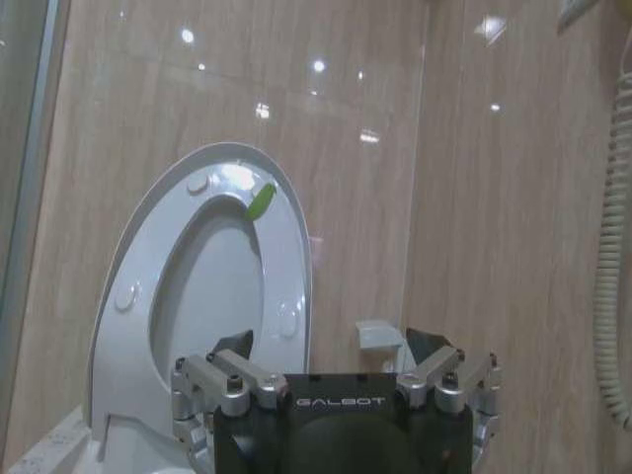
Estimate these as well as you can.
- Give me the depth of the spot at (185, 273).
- About 65.2 cm.
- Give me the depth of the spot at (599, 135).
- About 41.1 cm.
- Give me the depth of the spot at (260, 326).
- About 60.2 cm.
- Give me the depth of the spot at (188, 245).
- About 65.0 cm.
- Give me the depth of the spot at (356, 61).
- About 99.4 cm.
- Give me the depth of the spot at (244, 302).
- About 66.5 cm.
